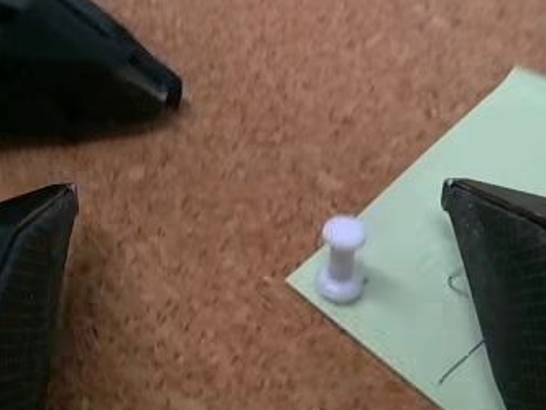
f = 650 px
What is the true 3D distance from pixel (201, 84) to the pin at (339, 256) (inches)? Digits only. 2.2
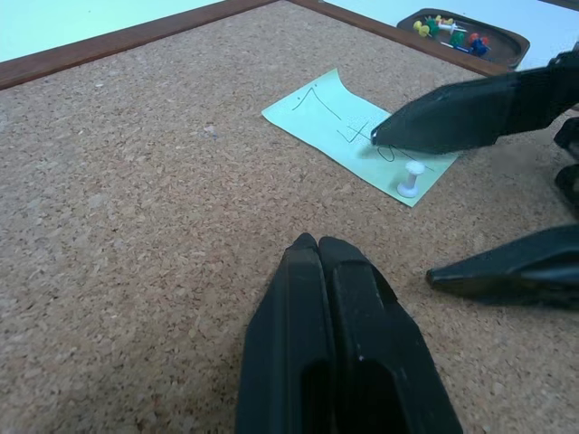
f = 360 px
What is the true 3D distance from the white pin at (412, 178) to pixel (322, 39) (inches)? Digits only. 5.5
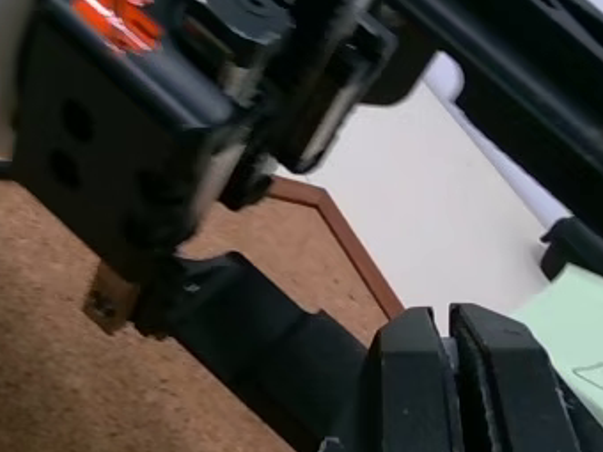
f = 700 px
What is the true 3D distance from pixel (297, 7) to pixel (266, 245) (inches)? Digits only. 7.9
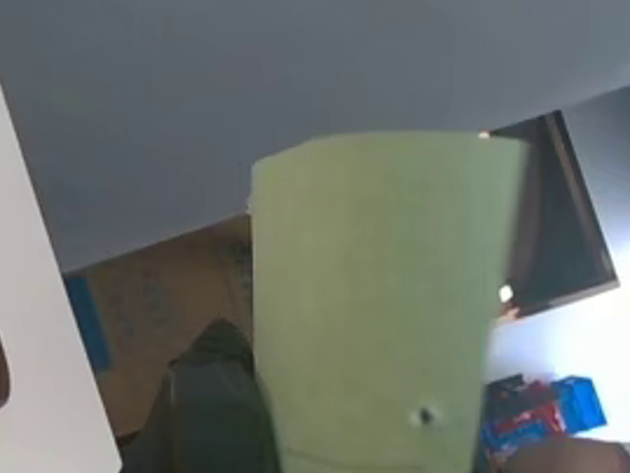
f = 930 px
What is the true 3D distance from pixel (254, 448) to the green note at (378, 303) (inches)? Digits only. 0.6
